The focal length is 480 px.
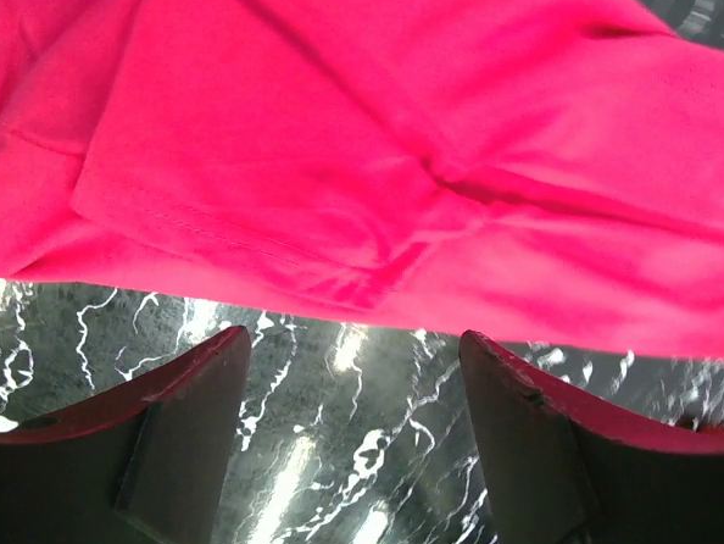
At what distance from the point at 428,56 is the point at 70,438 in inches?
8.08

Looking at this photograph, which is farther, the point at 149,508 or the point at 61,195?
the point at 61,195

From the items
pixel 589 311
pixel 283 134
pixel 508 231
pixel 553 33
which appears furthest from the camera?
pixel 589 311

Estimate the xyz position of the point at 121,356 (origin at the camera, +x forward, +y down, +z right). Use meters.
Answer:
(0.239, 0.043, -0.122)

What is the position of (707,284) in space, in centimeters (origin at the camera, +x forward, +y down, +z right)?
(35.3, 1.0, 25.9)

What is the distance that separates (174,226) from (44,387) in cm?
11.7

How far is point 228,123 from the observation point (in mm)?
196

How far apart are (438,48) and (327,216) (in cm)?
9.0

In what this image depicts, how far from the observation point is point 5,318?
0.700ft

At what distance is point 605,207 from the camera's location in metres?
0.288

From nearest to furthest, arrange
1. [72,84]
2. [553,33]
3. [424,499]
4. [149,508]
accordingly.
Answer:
1. [149,508]
2. [72,84]
3. [553,33]
4. [424,499]

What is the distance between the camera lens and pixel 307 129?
20.9 cm

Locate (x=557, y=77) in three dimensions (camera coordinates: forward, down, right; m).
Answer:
(0.239, -0.097, 0.098)

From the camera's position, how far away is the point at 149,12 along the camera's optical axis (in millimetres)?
171

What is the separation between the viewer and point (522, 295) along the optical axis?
11.79 inches

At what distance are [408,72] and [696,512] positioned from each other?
0.662ft

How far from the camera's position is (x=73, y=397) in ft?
0.787

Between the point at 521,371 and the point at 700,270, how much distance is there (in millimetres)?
320

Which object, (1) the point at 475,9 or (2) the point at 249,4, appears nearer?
(2) the point at 249,4

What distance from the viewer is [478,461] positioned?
372 millimetres

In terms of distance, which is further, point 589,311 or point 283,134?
point 589,311

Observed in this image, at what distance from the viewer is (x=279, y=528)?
33.2cm

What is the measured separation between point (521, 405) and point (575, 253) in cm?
22.7
